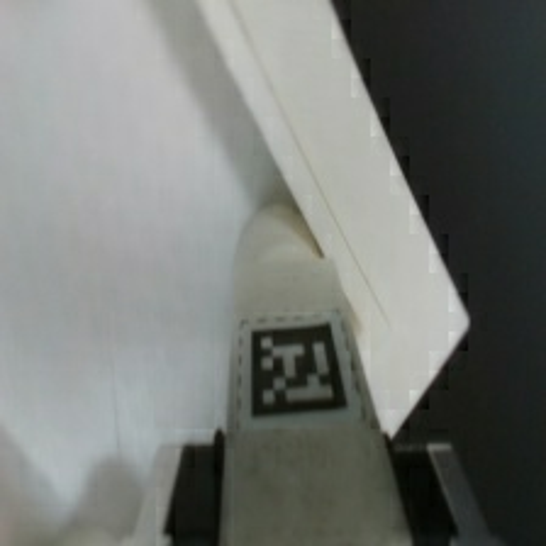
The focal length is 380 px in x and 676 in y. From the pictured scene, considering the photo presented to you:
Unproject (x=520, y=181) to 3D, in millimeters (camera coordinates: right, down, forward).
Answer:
(97, -20, 155)

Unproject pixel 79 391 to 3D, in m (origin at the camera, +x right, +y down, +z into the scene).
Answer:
(-0.080, 0.028, 0.157)

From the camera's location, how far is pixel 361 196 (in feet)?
0.40

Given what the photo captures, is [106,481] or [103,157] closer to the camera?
[103,157]

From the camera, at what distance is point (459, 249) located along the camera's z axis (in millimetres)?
159

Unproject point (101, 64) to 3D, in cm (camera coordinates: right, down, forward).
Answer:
(-6.0, -3.9, 13.3)

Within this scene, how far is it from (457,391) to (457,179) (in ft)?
0.18

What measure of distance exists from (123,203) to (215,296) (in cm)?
3.9

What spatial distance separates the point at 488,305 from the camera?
16.5 centimetres

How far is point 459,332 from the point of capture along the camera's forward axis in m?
0.13

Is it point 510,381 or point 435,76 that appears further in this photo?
point 510,381

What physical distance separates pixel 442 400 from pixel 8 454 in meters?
0.19

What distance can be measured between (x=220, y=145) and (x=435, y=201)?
0.279ft

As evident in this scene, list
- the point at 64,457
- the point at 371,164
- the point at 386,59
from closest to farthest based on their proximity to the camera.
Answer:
1. the point at 371,164
2. the point at 386,59
3. the point at 64,457

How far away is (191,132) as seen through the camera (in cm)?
14.0

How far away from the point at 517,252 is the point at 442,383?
0.04 metres

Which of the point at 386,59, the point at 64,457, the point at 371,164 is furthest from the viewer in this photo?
the point at 64,457

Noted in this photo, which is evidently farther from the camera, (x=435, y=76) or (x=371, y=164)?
(x=435, y=76)

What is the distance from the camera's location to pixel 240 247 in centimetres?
14.2

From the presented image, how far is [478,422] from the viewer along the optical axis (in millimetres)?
178

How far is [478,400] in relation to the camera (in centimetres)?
17.5

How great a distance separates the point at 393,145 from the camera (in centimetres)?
14.8

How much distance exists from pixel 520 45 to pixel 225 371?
0.13 metres
